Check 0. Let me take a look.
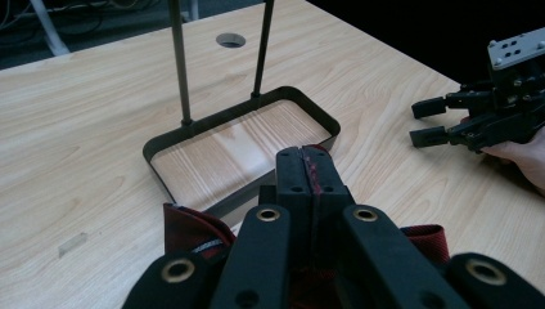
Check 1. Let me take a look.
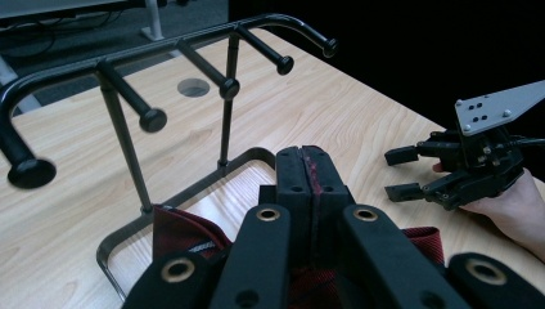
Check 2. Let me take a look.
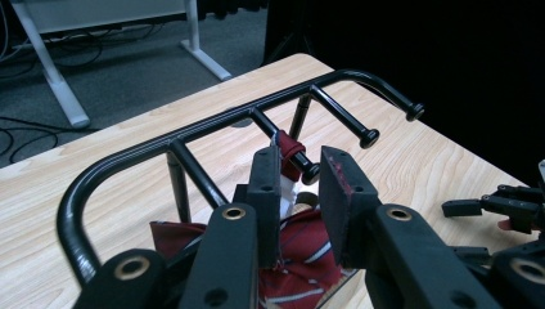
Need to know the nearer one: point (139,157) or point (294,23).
Point (139,157), by the look of it.
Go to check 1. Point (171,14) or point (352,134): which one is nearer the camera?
Point (352,134) is in front.
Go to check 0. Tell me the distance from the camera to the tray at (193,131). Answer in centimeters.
Looks like 30.0cm.
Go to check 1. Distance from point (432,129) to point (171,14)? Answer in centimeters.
~200.0cm
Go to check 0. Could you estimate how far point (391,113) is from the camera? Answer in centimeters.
Its depth is about 39.6cm.
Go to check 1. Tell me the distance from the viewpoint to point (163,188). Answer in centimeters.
It's 31.1cm away.
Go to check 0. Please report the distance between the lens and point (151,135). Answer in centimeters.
Looks like 31.2cm.
